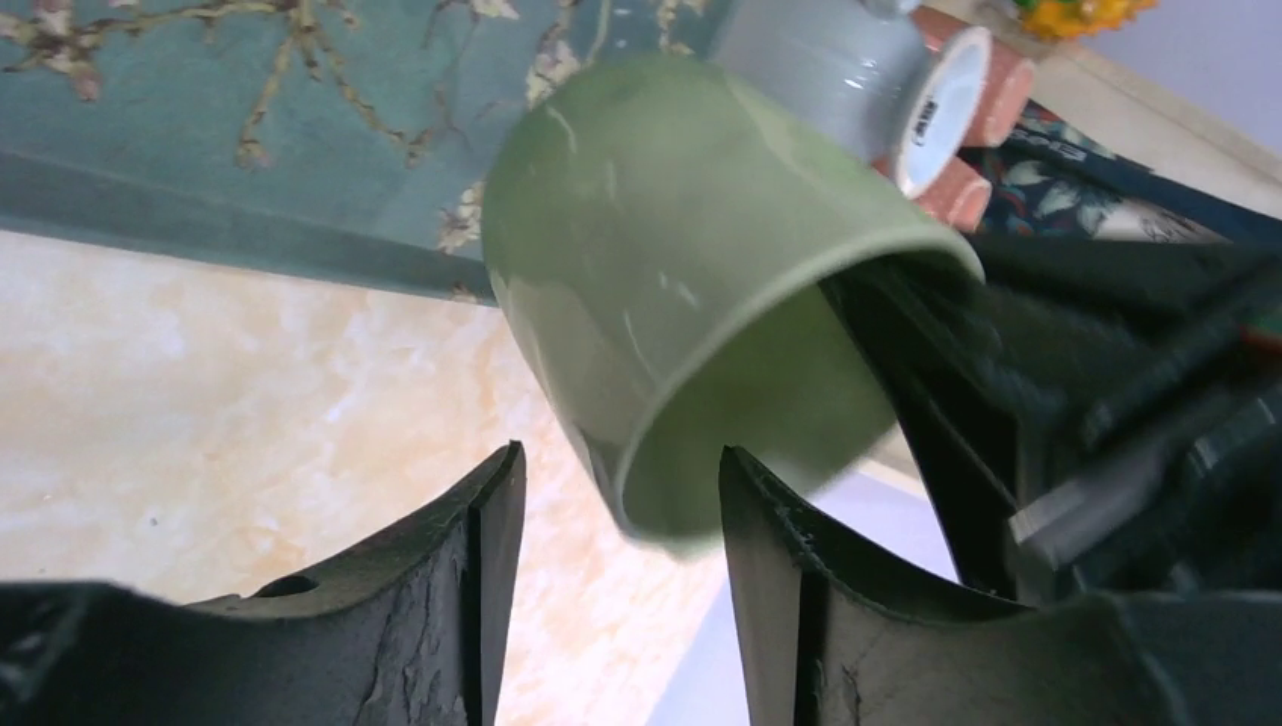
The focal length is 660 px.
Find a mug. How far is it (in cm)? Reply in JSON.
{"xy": [679, 207], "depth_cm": 11.3}
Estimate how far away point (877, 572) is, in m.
0.08
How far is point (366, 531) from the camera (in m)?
0.27
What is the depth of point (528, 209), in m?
0.14
